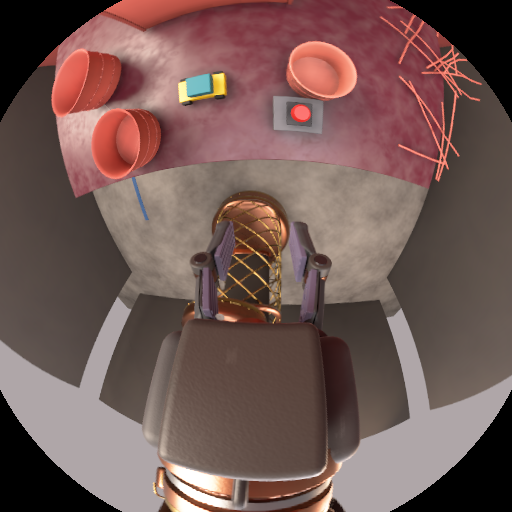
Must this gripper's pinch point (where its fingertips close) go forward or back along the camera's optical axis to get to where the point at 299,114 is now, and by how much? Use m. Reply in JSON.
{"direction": "forward", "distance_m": 0.096}

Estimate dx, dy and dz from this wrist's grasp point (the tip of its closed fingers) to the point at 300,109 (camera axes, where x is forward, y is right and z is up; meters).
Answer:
(0.089, 0.075, 0.249)

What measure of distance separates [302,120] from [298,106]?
2.9 cm

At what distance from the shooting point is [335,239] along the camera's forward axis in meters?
1.384

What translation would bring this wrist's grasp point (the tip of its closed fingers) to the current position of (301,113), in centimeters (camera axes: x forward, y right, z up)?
(9.4, 7.7, 24.3)

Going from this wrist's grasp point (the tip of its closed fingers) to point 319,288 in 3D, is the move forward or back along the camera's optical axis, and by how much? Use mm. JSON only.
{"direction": "back", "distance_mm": 51}

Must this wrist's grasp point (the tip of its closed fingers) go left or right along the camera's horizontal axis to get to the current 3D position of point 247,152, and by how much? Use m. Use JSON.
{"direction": "left", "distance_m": 0.024}

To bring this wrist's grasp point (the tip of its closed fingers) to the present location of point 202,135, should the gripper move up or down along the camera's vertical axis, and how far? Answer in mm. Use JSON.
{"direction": "up", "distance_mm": 270}

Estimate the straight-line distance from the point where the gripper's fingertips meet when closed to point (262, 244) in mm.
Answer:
1084

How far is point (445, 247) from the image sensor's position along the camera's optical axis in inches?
31.38

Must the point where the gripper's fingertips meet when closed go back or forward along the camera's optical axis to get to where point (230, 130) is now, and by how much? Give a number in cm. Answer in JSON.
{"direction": "forward", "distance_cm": 18.3}

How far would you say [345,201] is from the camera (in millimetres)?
1148

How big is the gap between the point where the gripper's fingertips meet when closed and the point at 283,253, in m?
1.406

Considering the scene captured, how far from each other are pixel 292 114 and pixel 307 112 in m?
0.028

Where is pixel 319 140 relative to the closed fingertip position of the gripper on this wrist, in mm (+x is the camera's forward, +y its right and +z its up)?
(184, 141, 254)

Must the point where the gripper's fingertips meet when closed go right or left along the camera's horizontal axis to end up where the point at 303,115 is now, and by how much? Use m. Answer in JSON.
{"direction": "right", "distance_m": 0.080}

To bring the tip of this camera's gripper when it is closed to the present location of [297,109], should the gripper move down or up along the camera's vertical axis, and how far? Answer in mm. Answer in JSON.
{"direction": "up", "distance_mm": 249}

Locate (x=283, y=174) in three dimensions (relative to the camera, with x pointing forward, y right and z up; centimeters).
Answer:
(106.5, 18.3, 54.4)

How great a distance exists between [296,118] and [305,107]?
1.12 inches

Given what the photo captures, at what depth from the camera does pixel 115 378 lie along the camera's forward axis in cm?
118.7
